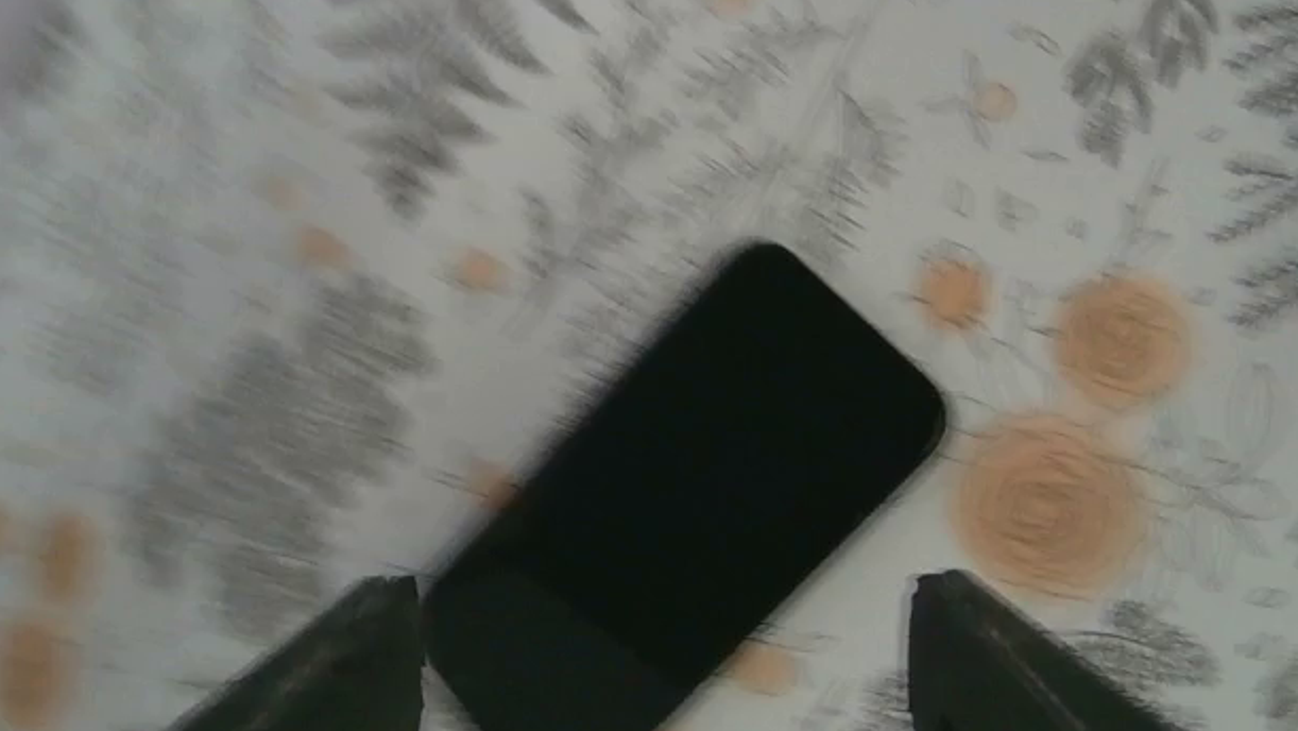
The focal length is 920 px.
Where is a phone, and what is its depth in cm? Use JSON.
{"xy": [770, 421], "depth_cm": 22.9}
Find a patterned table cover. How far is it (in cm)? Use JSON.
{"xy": [1076, 49], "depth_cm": 22.3}
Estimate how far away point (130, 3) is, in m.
0.337
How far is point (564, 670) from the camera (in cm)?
23.7
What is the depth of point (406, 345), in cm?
27.5
